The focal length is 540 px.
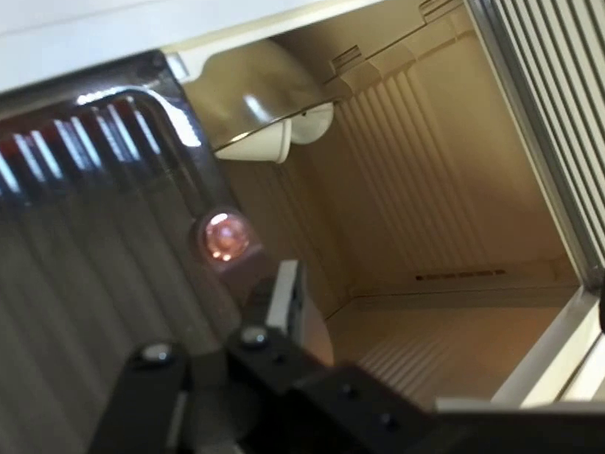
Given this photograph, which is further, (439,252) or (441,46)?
(439,252)

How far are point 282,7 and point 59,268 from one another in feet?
0.422

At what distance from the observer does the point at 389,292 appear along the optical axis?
539mm

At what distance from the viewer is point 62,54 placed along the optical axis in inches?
6.68

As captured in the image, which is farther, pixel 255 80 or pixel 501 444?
pixel 255 80

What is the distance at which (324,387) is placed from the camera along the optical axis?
9.3cm

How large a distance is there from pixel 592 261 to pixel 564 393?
0.082 m

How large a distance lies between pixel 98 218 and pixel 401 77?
290mm

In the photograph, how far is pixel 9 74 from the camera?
0.161 meters

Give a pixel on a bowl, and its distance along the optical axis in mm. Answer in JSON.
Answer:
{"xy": [259, 89], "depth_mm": 334}

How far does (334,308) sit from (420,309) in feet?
0.350

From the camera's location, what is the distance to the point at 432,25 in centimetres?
36.0

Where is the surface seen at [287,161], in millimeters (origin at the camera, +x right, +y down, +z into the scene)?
(-14, -66, 547)

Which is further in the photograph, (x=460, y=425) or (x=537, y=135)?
(x=537, y=135)

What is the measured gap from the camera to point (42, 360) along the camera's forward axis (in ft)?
0.521

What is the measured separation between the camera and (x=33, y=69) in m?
0.165

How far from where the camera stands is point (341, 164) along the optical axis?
50.6cm

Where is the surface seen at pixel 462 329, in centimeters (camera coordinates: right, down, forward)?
(12.8, 8.2, 42.4)
